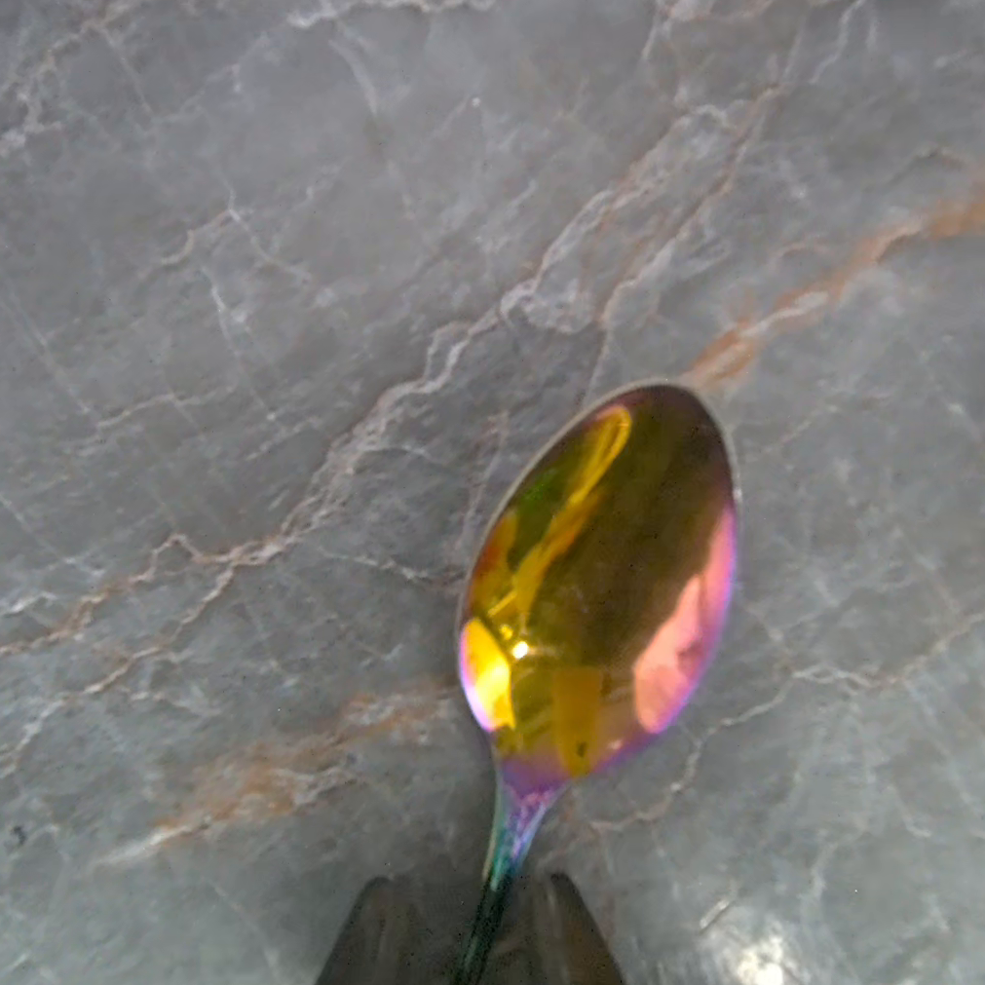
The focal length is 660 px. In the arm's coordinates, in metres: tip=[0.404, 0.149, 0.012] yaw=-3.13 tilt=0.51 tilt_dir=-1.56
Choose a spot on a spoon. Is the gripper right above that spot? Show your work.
Spoon: at (595, 597)
Where the gripper would land: (475, 898)
Error right in the picture ≈ 0.014 m
Error up in the picture ≈ 0.043 m
Picture right, in the arm's axes = (cos(yaw), sin(yaw)) = (cos(-3.13), sin(-3.13)) = (-1.000, -0.012)
Picture up, in the arm's axes = (-sin(yaw), cos(yaw)) = (0.012, -1.000)
Move = error right × picture right + error up × picture up = 0.014 × (-1.000, -0.012) + 0.043 × (0.012, -1.000) = (-0.013, -0.043) m
Goal = tip + move = (0.404, 0.149) + (-0.013, -0.043) = (0.391, 0.106) m
Distance to move = √((-0.013)² + (-0.043)²) = 0.045 m
Lined up (within 0.02 m)? 0.045 ≥ 0.02, so no
